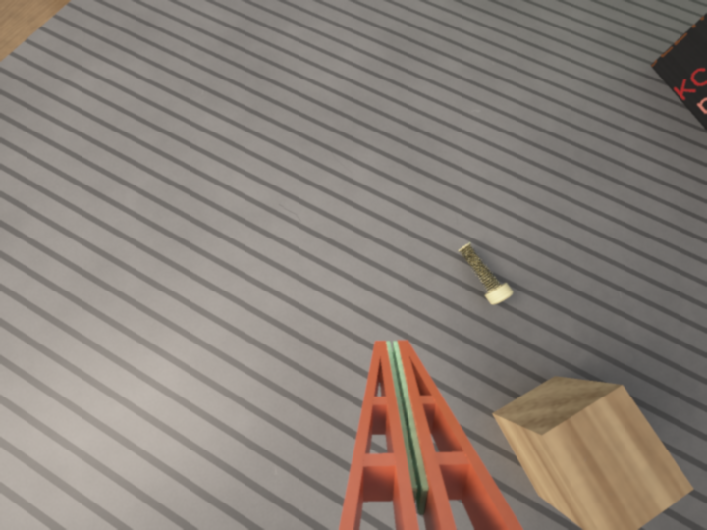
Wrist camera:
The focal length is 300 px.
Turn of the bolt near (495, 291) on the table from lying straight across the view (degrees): 59 degrees
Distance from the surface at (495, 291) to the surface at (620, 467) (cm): 8 cm
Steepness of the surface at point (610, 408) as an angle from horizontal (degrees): 0 degrees
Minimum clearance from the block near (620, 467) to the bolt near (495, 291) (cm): 4 cm
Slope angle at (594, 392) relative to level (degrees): 90 degrees
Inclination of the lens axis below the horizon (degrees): 74 degrees
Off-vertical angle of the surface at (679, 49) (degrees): 0 degrees
